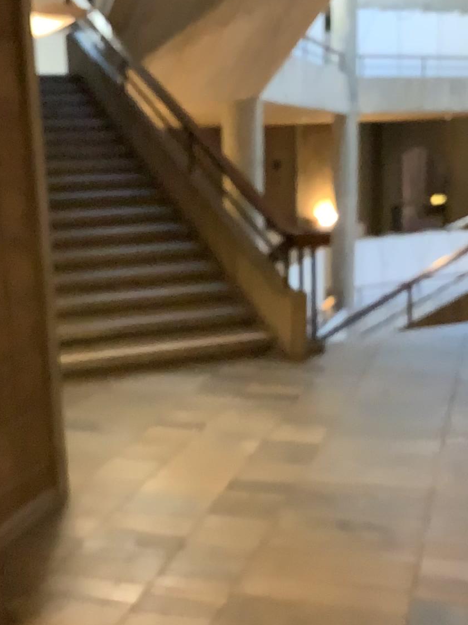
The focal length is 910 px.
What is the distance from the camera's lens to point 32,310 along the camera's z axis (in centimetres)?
378

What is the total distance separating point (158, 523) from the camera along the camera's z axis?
372cm

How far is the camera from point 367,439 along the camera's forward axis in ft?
15.4

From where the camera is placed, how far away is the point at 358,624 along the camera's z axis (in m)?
2.90

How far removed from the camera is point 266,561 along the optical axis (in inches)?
132

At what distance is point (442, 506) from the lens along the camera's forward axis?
381cm

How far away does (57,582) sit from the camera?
3233 mm

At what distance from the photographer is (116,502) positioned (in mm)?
3957
